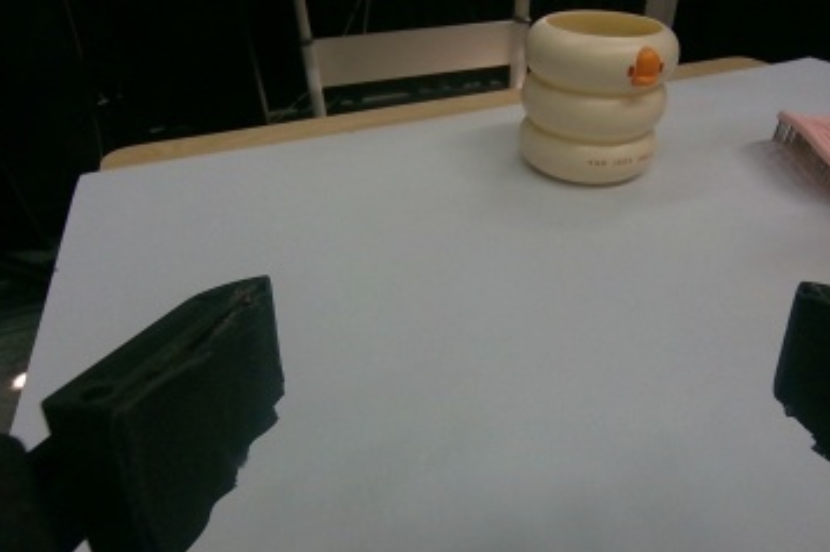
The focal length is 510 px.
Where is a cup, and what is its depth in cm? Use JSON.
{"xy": [602, 54], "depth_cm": 30.8}
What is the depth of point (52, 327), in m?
0.245
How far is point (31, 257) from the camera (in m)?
1.233
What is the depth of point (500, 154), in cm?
40.2
